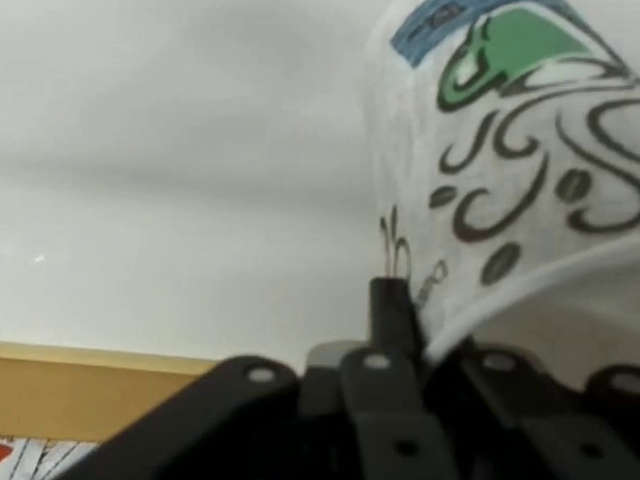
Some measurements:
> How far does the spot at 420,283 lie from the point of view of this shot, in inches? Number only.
6.0
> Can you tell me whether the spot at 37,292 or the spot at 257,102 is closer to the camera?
spot at 257,102
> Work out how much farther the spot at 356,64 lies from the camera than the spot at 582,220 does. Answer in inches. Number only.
6.4
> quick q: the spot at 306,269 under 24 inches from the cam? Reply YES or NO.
YES
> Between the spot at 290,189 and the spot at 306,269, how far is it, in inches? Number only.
1.9
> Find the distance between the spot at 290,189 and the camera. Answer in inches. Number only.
12.9
